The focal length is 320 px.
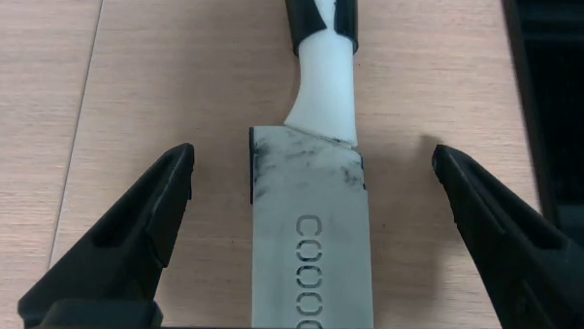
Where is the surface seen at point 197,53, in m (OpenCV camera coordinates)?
(-0.050, -0.058, 0.165)

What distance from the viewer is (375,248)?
0.140 metres

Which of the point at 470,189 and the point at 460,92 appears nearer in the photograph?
the point at 470,189

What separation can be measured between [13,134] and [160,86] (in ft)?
0.247

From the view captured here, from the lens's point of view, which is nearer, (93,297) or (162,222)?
(93,297)

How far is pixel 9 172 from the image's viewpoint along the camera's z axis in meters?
0.150

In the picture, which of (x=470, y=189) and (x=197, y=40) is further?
(x=197, y=40)

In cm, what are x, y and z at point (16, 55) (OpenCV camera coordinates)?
(-14.9, -5.9, 16.9)

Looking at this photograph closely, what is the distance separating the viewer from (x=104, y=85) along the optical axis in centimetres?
16.3

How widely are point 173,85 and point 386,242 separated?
129 mm

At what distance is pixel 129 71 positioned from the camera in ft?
0.538

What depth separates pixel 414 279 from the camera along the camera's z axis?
0.137 meters

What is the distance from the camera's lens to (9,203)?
0.479 ft

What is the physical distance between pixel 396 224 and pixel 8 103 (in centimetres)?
20.2

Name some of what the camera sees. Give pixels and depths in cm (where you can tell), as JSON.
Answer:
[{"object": "handle", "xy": [323, 25], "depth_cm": 14.4}, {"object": "blade", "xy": [308, 229]}]

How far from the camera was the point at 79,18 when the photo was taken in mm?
174

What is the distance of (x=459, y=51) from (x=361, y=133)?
68 millimetres

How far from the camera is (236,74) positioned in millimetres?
163
